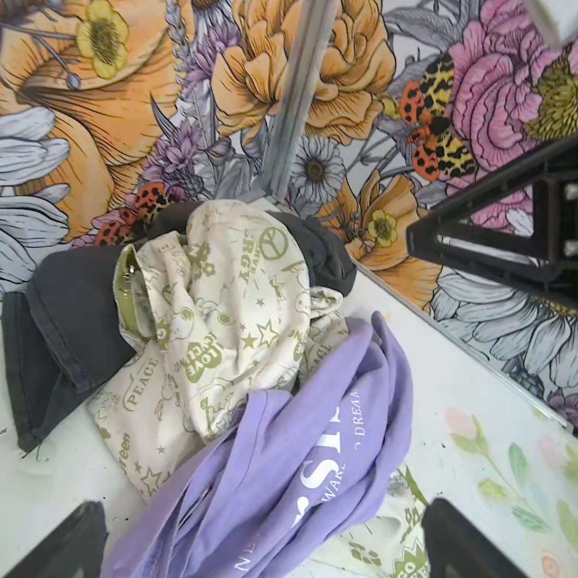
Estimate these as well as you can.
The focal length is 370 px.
If a grasp were aimed at the exact centre of this view, on which side of the black cloth at (62,328) would the gripper close, left or right?

right

Which way should I slide the crop box to centre the black cloth at (62,328), left or right?

left

